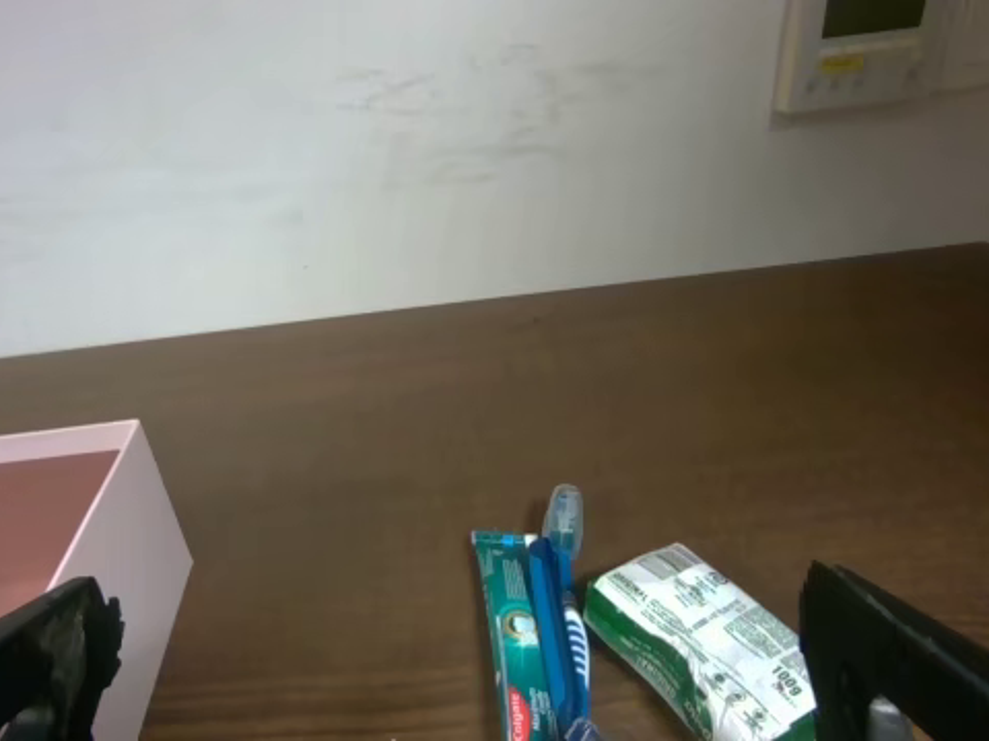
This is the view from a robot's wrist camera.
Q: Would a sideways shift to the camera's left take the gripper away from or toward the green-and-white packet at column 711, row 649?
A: away from
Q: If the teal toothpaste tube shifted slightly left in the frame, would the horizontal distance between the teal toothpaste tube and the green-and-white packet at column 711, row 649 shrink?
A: no
